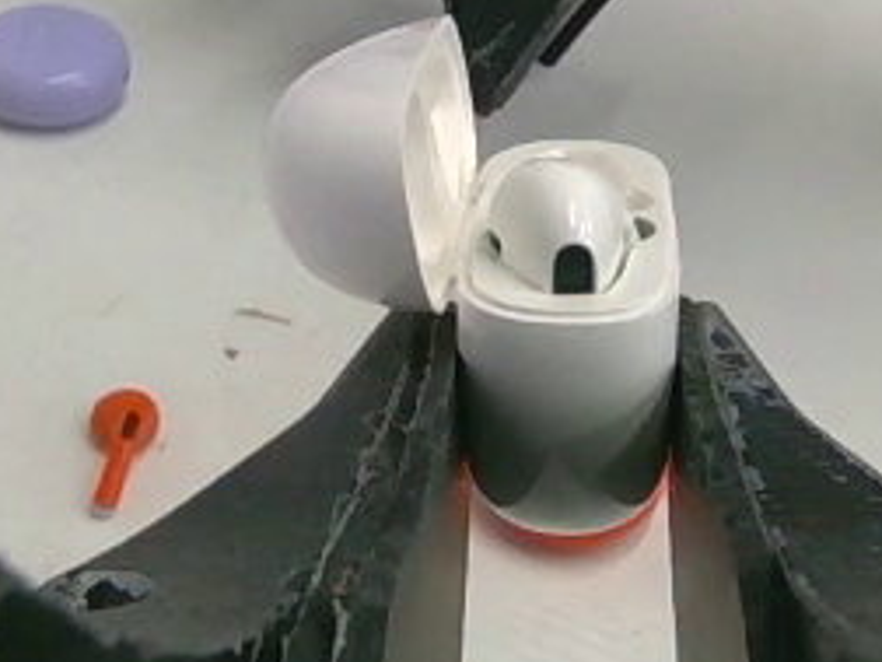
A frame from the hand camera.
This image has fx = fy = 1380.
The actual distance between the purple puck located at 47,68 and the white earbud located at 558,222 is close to 34 cm.
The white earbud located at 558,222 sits 12 cm from the camera.
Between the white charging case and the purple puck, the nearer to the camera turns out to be the white charging case.
